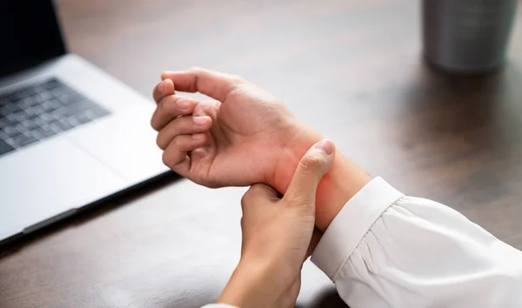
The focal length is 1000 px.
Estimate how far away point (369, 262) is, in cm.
79.0
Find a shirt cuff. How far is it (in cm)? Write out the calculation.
Pixel: (352, 225)
Opposite edges: (319, 268), (387, 183)
Apparent size = √((387 − 319)² + (268 − 183)²) = 109 px
Physical size ≈ 8.8 cm
Distance = focal length × physical size ÷ apparent size = 1000 × 8.8 ÷ 109 = 80.7 cm
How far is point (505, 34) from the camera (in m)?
1.030
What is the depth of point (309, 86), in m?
1.052
